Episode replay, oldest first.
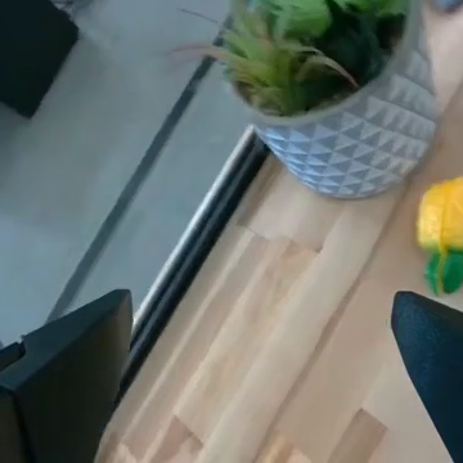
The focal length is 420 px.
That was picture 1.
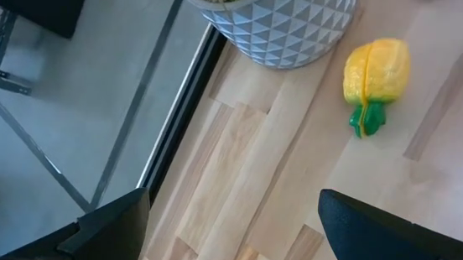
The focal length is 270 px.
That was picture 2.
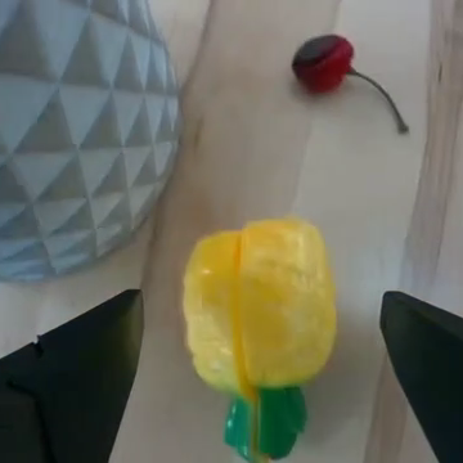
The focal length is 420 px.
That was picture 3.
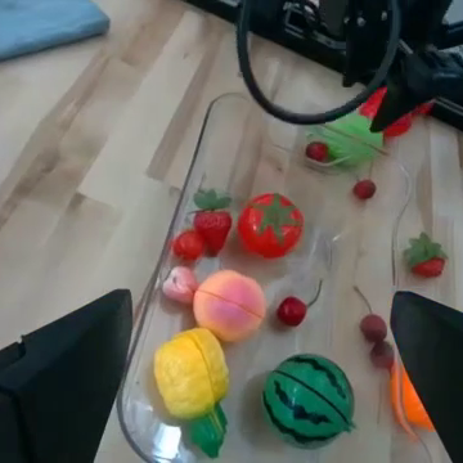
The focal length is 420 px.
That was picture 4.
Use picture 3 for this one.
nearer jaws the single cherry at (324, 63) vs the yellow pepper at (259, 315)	The yellow pepper.
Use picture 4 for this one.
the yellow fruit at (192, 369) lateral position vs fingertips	Left: 0.032 metres.
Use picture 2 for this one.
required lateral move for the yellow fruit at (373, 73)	Right.
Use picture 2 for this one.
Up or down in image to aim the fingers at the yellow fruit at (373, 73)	Up.
